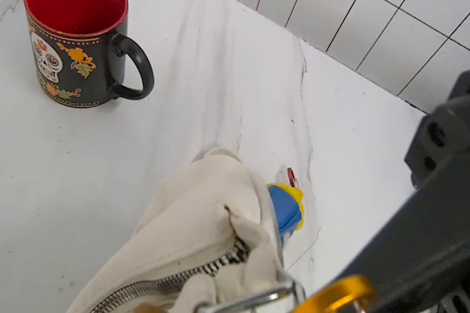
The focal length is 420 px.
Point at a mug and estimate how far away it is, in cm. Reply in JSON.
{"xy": [74, 0], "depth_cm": 45.8}
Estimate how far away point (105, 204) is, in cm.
43.1
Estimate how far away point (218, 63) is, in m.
0.573
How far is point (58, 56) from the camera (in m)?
0.416
